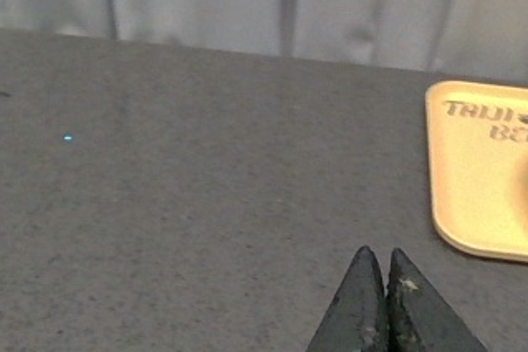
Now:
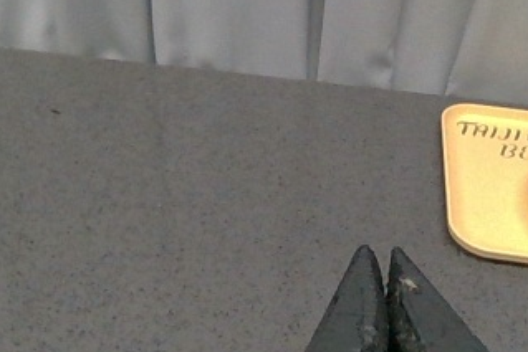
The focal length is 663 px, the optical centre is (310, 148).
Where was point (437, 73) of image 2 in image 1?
[422, 48]
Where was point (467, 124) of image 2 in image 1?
[454, 104]
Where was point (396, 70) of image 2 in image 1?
[378, 45]
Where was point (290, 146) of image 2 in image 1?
[262, 130]
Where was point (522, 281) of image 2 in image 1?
[514, 281]
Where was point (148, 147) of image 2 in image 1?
[105, 134]
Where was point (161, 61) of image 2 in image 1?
[123, 37]
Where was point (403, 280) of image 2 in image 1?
on the gripper
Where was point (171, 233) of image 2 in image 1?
[127, 232]
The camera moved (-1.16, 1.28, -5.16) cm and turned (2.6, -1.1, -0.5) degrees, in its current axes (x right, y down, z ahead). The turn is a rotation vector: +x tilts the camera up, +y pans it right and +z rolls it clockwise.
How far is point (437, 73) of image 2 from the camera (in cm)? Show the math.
Match in image 1: (422, 48)
Lens distortion: small
Corrected for the turn = (422, 48) rotated by (-2.6, 1.1, 0.5) degrees = (435, 79)
Shift in y = 79 - 73 = 6 px, too small to triangulate
Depth by eye ≈ 72.5 cm
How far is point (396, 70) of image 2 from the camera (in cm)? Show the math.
Match in image 1: (378, 45)
Lens distortion: small
Corrected for the turn = (378, 45) rotated by (-2.6, 1.1, 0.5) degrees = (391, 76)
Shift in y = 76 - 70 = 6 px, too small to triangulate
Depth by eye ≈ 73.1 cm
